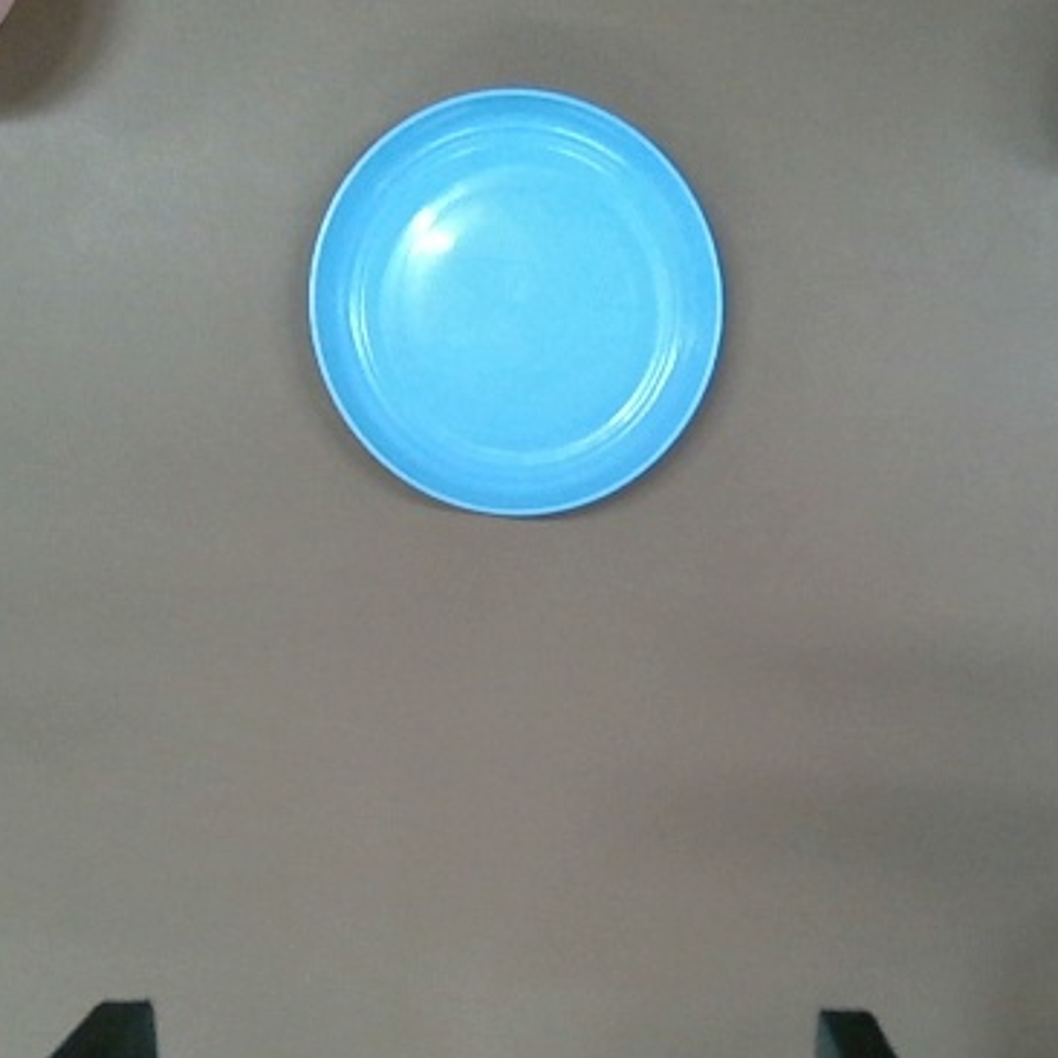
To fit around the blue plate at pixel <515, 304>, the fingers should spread 0.199 m.
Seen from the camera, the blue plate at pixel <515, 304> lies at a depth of 0.553 m.
